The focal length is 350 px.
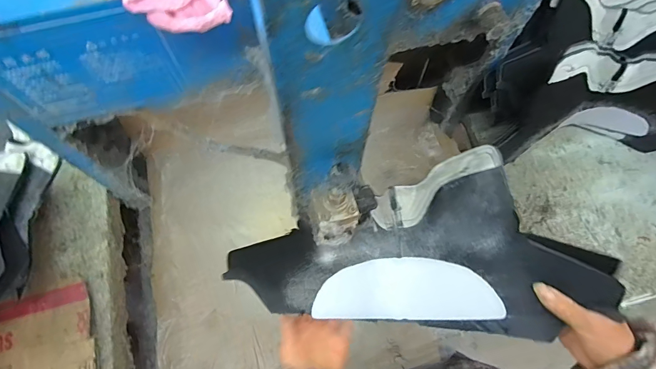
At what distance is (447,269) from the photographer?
0.43m

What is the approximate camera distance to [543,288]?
1.270 ft

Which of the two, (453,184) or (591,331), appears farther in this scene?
(453,184)

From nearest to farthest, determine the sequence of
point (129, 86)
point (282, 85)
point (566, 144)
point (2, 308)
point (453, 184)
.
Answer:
1. point (282, 85)
2. point (129, 86)
3. point (453, 184)
4. point (2, 308)
5. point (566, 144)

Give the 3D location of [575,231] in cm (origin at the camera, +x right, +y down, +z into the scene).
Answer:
(42.0, 7.9, 62.6)

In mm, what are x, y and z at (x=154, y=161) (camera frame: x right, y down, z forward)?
(-350, -47, 692)

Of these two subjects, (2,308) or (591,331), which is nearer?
(591,331)

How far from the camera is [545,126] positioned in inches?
23.66

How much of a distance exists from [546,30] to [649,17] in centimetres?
18.2

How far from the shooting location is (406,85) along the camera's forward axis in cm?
66.3

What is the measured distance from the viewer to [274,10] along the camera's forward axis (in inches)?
5.38

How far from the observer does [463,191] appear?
45.2 cm

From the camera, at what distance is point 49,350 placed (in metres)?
0.50

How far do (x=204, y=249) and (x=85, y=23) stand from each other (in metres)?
0.44

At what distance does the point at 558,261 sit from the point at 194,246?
1.875 ft

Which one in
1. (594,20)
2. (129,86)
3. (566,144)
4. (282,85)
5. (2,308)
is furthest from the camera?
(566,144)

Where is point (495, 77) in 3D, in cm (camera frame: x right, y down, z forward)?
(26.0, -16.6, 55.9)

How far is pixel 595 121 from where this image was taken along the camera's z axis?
0.66 meters

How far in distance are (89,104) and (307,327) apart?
1.246 ft

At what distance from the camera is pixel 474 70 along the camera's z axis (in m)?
0.58

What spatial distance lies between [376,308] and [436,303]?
0.07m

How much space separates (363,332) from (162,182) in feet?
1.56
